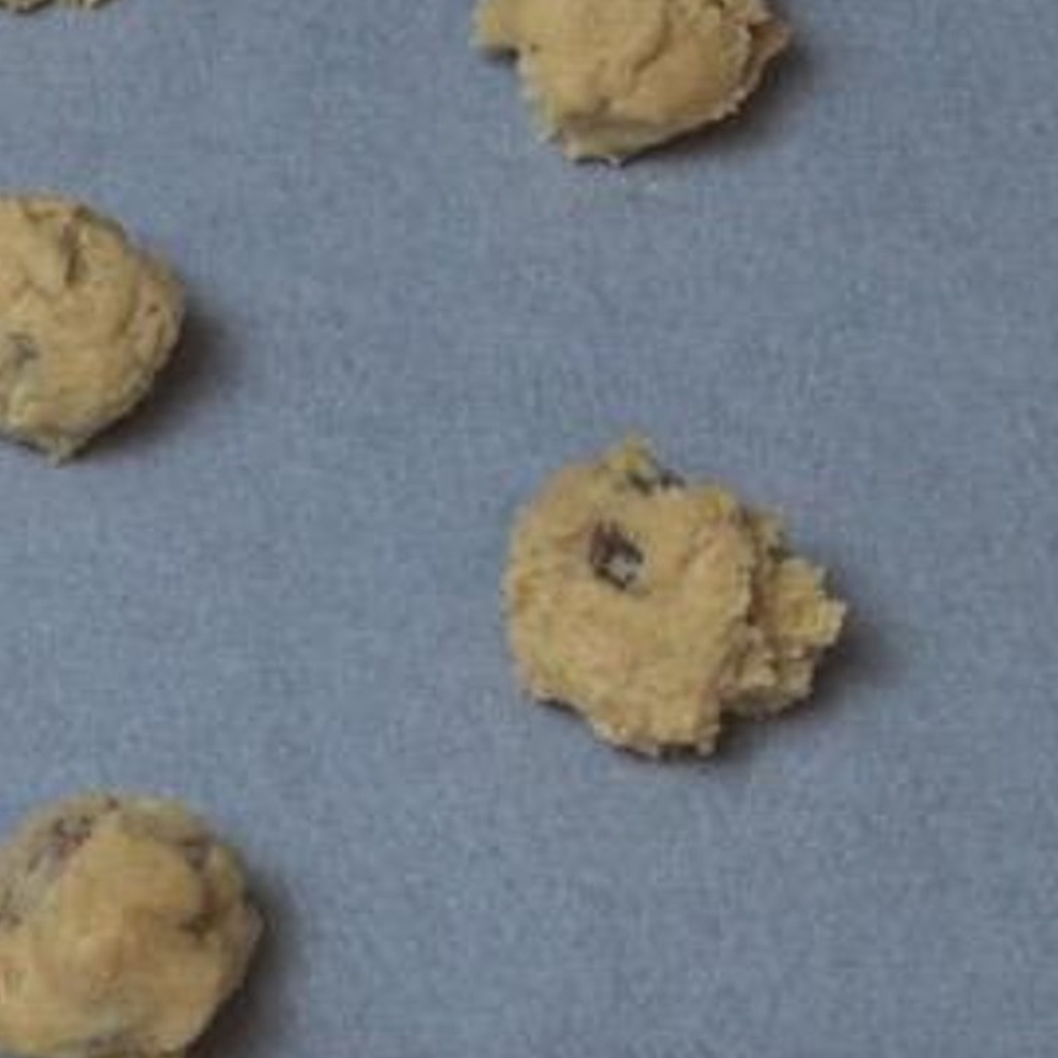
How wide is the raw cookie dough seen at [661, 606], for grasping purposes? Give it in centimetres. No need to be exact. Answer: 4 cm
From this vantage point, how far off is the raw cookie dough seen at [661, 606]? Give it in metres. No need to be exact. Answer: 0.66 m
